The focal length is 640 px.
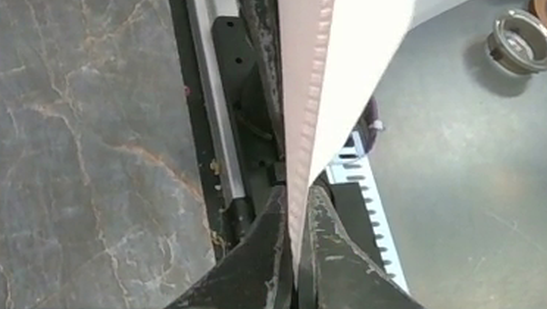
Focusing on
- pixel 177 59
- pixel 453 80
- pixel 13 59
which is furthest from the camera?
pixel 453 80

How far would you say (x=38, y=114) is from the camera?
0.475 m

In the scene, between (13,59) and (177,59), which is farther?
(177,59)

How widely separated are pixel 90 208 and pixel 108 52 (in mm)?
138

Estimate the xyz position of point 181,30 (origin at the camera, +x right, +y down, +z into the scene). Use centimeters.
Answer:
(-8.1, -11.0, 55.9)

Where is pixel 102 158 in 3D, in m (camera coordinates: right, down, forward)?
(-0.126, 0.002, 0.476)

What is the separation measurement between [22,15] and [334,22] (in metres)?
0.482

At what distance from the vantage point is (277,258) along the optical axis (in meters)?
0.100

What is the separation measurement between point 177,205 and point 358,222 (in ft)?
0.481

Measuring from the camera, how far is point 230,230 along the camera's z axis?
0.486 meters

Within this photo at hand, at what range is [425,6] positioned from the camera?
410 millimetres

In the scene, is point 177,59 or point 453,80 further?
point 453,80

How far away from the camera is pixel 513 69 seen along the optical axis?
670 mm

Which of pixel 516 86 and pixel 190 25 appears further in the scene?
pixel 516 86

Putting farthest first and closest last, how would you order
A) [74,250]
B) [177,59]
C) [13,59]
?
1. [177,59]
2. [13,59]
3. [74,250]

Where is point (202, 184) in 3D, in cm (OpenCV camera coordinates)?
(-5.4, 2.2, 49.4)

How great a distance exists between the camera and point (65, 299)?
1.378ft

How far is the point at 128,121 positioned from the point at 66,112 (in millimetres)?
46

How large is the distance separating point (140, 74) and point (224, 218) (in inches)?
5.44

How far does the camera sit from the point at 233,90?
529mm

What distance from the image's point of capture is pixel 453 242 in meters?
0.542

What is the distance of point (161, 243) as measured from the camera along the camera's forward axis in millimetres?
459

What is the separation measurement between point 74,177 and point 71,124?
0.044m
